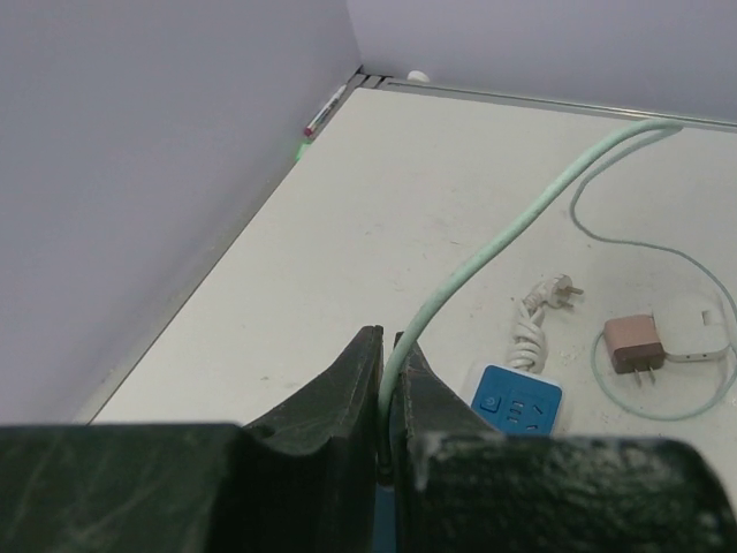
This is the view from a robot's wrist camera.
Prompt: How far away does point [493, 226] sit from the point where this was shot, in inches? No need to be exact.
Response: 22 inches

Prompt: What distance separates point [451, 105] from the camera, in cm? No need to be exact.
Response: 73 centimetres

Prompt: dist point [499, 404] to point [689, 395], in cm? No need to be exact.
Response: 19 centimetres

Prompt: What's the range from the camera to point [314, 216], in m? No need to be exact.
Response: 0.65 metres

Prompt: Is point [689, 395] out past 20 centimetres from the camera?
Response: yep

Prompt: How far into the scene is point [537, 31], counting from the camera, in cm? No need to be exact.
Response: 67 centimetres

